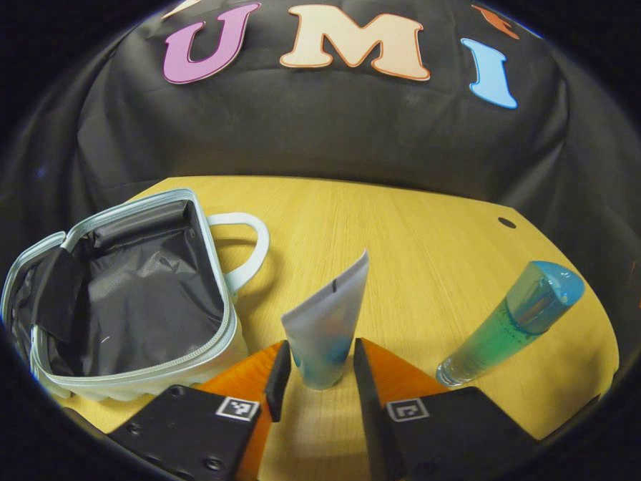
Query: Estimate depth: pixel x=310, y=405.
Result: 135 mm
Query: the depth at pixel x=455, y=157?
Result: 465 mm
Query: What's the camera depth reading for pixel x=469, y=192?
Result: 519 mm
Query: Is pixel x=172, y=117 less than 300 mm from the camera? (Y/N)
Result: N
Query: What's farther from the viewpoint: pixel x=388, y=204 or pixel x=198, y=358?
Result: pixel x=388, y=204
